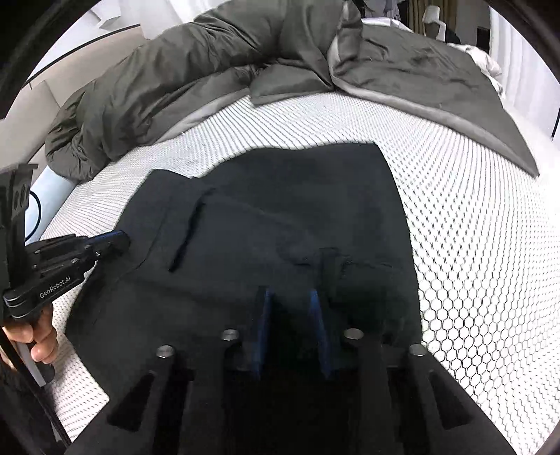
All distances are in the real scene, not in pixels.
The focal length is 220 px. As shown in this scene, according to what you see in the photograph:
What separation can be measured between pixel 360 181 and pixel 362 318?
12.1cm

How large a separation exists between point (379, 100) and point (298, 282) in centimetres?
41.9

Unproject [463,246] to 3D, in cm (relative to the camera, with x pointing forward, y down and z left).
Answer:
(15.0, 0.7, -16.5)

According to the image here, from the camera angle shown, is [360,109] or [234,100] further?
[234,100]

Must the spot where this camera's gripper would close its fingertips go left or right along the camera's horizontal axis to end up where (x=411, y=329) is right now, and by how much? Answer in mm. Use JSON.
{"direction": "right", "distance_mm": 76}

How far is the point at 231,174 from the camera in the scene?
0.21m

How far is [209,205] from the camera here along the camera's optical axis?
189 millimetres

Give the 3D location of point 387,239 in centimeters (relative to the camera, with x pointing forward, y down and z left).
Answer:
(14.2, 0.1, -7.3)

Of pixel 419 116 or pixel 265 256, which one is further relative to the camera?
pixel 419 116

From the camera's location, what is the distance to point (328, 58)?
1.252 feet

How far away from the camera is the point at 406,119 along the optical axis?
0.30 m

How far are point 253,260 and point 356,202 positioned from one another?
0.09 meters

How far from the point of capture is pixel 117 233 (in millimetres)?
169

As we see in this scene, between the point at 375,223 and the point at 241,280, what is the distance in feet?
0.35

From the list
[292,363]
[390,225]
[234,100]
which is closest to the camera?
[292,363]

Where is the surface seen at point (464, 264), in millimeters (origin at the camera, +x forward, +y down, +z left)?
(141, 22, -157)

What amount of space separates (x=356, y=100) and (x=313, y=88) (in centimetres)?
10.5

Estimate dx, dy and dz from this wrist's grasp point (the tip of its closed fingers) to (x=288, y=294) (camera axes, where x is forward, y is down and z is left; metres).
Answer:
(0.003, -0.001, 0.000)

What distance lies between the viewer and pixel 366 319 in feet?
0.38

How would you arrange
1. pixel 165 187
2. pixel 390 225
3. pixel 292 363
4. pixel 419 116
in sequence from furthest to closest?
pixel 419 116 > pixel 165 187 > pixel 390 225 > pixel 292 363

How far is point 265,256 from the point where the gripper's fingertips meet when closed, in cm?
3.7

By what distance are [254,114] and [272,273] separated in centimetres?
37.6

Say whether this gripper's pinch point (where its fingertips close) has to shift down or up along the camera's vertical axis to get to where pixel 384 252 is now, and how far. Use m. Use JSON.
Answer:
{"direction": "up", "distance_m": 0.027}

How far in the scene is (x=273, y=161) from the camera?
8.42 inches

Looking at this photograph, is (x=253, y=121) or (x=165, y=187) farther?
(x=253, y=121)

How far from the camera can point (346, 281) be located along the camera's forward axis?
0.423ft

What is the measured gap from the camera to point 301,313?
0.406 feet
